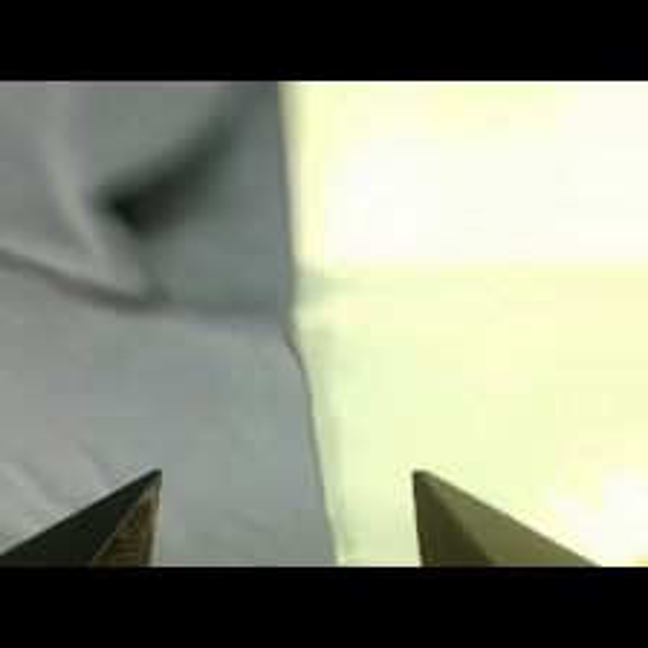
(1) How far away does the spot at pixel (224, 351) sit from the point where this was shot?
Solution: 28.8 cm
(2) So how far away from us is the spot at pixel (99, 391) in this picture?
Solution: 32.9 cm
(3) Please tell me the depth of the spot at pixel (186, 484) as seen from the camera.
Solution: 33.7 cm
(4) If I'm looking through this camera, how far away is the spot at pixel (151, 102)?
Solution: 24.6 cm
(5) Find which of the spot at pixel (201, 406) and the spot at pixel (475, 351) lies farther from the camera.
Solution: the spot at pixel (201, 406)
